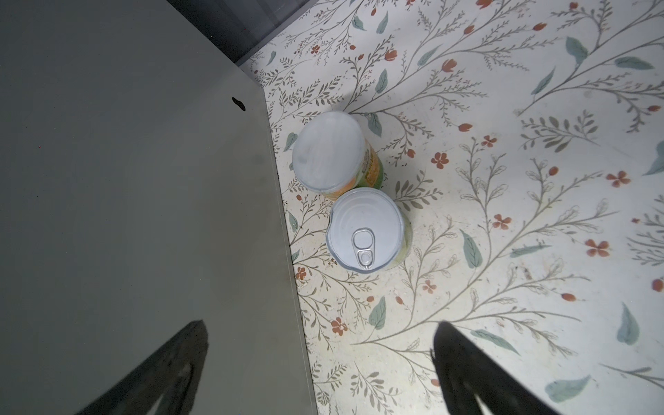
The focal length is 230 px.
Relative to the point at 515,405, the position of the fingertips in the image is higher.
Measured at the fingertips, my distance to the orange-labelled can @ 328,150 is 6 in.
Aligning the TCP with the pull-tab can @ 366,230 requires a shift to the right.
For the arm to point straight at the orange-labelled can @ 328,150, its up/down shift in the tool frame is 1 in up.
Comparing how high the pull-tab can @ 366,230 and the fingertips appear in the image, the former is higher.
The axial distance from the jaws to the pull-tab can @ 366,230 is 5 in.
